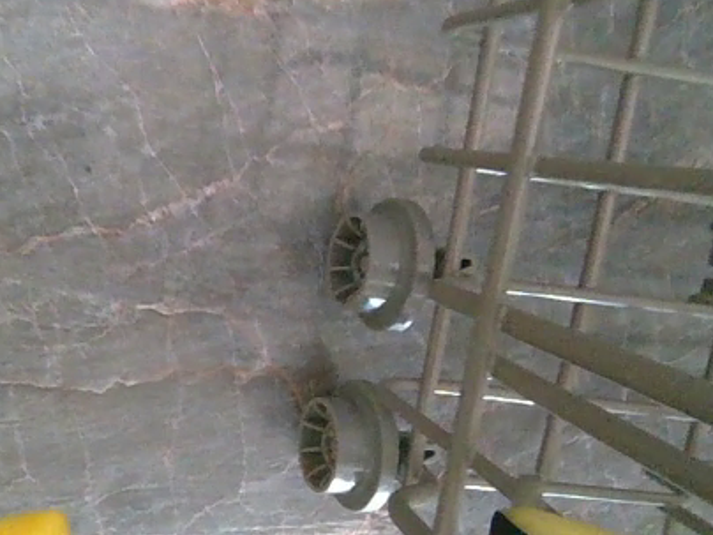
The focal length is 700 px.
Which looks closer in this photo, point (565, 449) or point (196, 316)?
point (196, 316)

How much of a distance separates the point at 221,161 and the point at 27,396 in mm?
81

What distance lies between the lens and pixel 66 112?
166 millimetres

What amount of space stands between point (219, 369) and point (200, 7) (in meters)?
0.098

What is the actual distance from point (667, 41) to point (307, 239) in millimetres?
138

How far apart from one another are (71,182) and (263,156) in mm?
52

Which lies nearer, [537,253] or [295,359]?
[295,359]

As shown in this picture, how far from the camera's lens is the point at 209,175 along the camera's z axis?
7.25 inches

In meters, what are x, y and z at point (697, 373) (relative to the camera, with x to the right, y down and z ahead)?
(0.128, 0.040, 0.277)

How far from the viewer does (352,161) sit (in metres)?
0.201

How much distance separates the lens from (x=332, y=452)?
0.578 feet

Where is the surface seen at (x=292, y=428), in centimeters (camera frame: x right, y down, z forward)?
(-2.0, 4.9, 20.9)

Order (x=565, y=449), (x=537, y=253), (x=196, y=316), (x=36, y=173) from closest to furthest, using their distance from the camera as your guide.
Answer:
(x=36, y=173), (x=196, y=316), (x=537, y=253), (x=565, y=449)

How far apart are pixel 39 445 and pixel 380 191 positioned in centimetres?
11.9

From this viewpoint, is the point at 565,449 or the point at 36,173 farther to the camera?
the point at 565,449

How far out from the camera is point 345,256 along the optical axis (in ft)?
0.601

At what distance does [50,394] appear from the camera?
0.176m

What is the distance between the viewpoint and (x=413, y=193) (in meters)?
0.211

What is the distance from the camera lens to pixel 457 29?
0.630ft

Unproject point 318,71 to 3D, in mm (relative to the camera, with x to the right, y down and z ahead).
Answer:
(-11, -54, 192)

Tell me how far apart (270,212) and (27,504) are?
0.105 meters

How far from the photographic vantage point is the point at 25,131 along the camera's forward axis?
162 mm

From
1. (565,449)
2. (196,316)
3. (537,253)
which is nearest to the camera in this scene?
(196,316)
